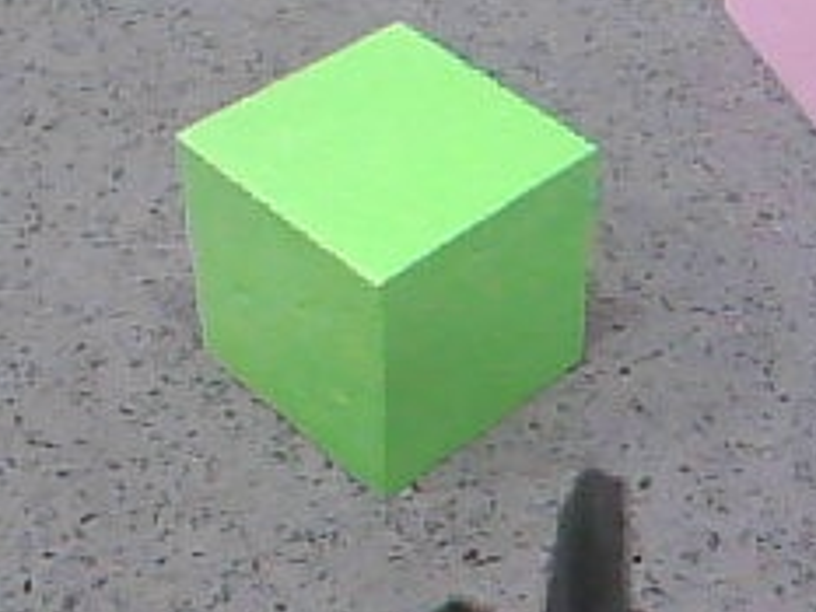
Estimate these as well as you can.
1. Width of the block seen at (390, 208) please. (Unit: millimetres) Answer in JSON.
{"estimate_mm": 91}
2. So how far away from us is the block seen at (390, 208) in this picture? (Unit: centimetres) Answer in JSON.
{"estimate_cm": 32.5}
